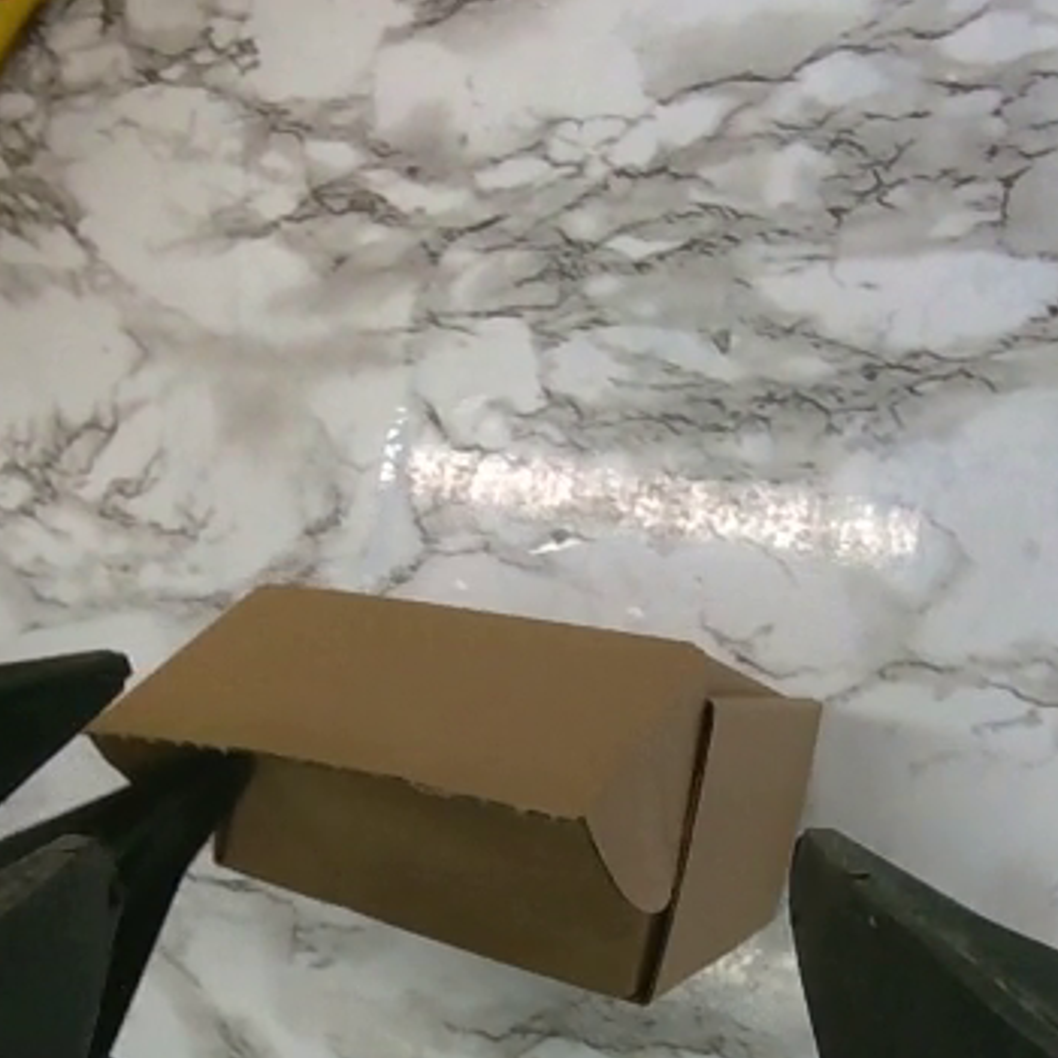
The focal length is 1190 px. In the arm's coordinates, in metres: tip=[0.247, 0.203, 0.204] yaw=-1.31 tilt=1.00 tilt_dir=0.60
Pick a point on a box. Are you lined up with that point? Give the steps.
Box: at (563, 802)
Spot straight below the gripper: (621, 832)
Gap right in the image: about -0.004 m
Gap up in the image: about 0.005 m
Image right, in the arm's axes = (cos(yaw), sin(yaw)) = (cos(-1.31), sin(-1.31)) = (0.258, -0.966)
Image up, in the arm's axes = (-sin(yaw), cos(yaw)) = (0.966, 0.258)
Move = gap right * image right + gap up * image up = -0.004 * (0.258, -0.966) + 0.005 * (0.966, 0.258) = (0.004, 0.005) m
New position = tip + move = (0.247, 0.203) + (0.004, 0.005) = (0.251, 0.208) m
Length of the move = sqrt(0.004^2 + 0.005^2) = 0.006 m
Lined up (within 0.02 m)? 0.006 < 0.02, so yes
